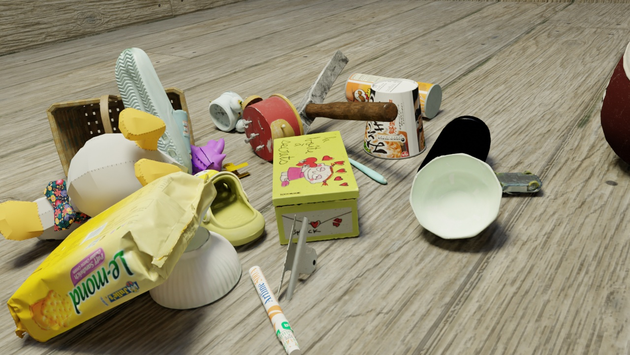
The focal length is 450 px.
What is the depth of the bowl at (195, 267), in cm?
57.1
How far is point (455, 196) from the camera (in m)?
0.589
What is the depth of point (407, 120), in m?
0.797
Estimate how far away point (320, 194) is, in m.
0.668
